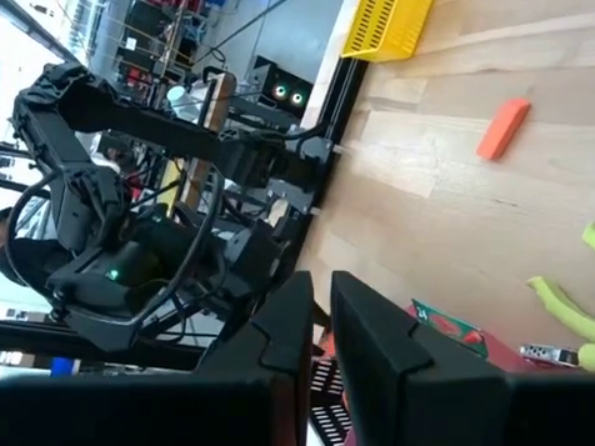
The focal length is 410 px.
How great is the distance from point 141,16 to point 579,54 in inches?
227.13

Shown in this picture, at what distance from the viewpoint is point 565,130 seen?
33.2 centimetres

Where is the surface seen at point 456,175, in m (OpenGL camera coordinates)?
(0.165, 0.050, -0.425)

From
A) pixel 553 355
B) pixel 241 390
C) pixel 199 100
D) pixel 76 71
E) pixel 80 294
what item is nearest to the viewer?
pixel 241 390

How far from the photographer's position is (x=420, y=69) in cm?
52.4

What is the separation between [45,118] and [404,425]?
19.31 inches

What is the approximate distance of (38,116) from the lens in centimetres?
42.5

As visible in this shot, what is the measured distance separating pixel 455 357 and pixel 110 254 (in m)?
0.31

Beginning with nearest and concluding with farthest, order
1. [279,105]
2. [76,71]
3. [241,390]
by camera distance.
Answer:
1. [241,390]
2. [76,71]
3. [279,105]

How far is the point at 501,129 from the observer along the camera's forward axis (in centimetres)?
37.4

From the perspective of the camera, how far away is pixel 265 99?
259.3cm

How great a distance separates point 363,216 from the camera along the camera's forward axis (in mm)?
558

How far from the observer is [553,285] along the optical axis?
0.990 ft

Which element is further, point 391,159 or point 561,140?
point 391,159

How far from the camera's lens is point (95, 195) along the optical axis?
34.3 centimetres

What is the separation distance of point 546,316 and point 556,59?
0.724 ft

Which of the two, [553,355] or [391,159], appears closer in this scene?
[553,355]

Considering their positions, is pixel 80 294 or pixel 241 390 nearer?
pixel 241 390

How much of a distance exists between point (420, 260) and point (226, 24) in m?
6.28

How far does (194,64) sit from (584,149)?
575.6 centimetres

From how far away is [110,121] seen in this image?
21.14 inches

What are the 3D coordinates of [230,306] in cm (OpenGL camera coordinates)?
(-5.9, -7.3, -35.5)

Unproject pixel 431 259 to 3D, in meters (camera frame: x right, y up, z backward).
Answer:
(0.140, -0.038, -0.427)
